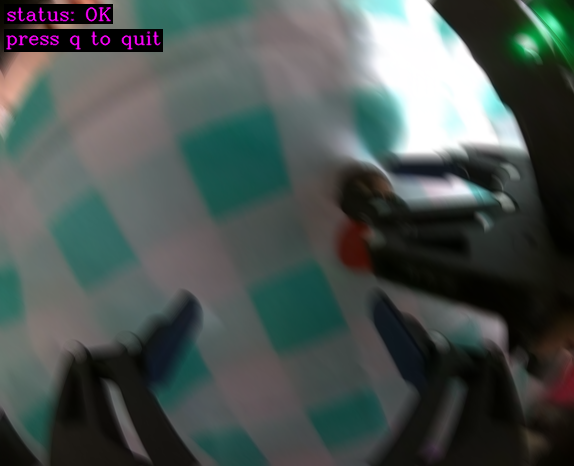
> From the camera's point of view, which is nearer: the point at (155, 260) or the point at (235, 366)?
the point at (155, 260)
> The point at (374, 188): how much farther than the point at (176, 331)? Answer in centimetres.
about 6.0 centimetres
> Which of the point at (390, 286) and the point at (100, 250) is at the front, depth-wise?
the point at (100, 250)
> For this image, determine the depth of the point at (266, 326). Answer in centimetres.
about 15.2 centimetres
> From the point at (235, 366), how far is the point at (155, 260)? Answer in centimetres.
about 9.6 centimetres
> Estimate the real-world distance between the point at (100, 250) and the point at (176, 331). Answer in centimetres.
about 8.1 centimetres
